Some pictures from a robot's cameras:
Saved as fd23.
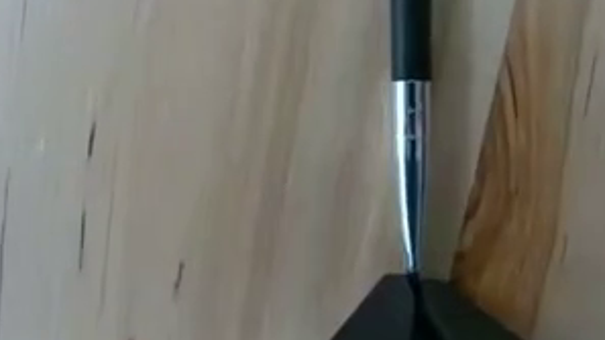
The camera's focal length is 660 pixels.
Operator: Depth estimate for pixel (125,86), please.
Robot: It's about 4.1 inches away.
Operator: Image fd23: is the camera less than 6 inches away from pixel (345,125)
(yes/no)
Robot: yes
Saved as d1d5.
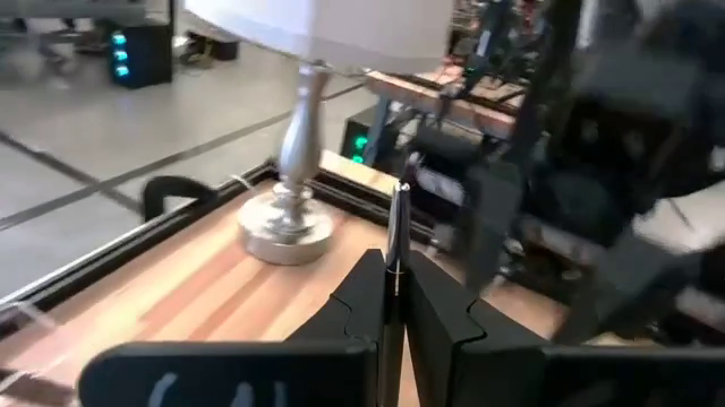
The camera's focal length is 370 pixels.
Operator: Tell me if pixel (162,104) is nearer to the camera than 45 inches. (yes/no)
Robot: no
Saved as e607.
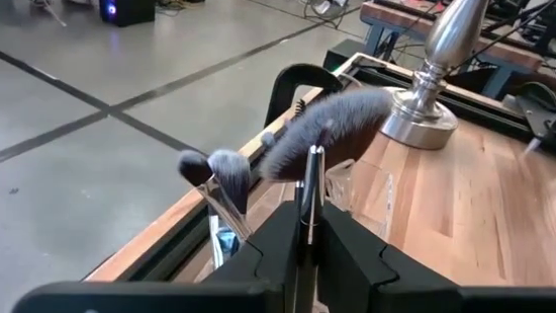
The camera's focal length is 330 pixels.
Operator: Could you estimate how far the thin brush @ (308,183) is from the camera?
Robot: 3.8 inches.
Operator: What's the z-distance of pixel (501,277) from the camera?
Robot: I'd estimate 11.0 inches.
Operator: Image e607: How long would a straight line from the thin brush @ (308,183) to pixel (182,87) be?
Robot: Estimated: 90.4 inches.
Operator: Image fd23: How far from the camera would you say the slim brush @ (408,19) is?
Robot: Roughly 3.5 inches.
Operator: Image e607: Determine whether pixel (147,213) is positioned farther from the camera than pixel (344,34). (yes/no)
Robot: no
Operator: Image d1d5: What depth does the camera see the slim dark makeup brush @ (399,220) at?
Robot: It's about 4.0 inches away.
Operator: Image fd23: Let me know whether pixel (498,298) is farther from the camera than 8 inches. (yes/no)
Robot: no
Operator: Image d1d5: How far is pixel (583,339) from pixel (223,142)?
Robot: Estimated: 103.7 inches.
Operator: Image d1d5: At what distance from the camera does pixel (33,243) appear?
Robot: Depth: 56.3 inches.
